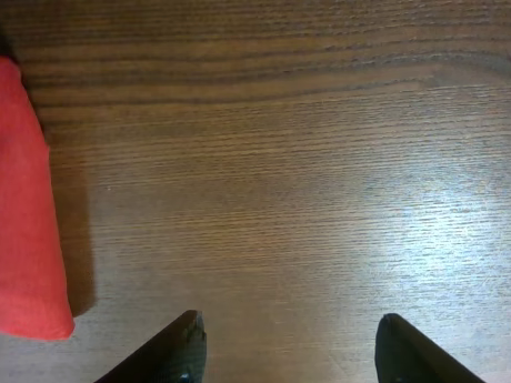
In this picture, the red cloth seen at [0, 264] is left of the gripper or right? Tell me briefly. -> My answer: left.
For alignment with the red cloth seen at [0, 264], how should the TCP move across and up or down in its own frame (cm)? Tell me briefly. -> Shift 15.2cm left and 3.8cm down.
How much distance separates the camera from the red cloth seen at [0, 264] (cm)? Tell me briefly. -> 18.7cm.
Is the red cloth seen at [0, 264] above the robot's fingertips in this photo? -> Yes.
